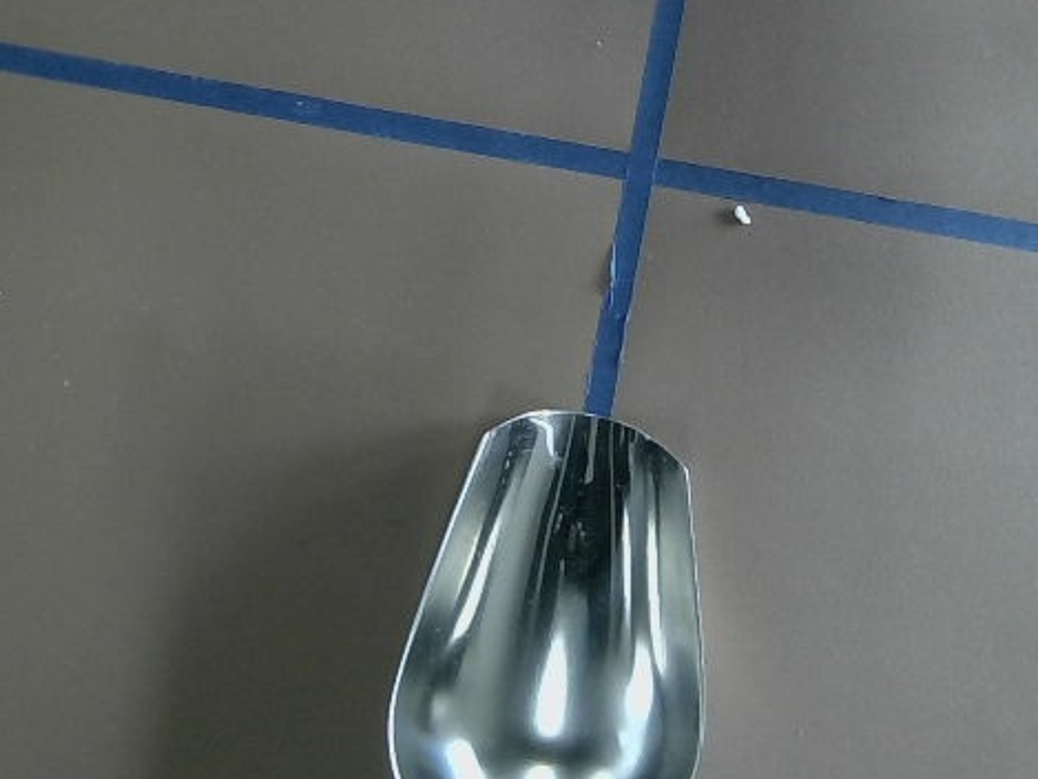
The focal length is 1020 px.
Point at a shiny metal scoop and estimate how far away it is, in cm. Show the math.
Location: (547, 691)
Opposite edges: (403, 660), (700, 660)
Apparent size = 700 - 403 = 297 px
Real size ≈ 9.7 cm
Depth = focal length · real size / apparent size = 1020 · 9.7 / 297 = 33.3 cm
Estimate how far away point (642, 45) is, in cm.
36.4
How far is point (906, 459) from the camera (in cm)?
36.0
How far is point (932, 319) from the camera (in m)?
0.362
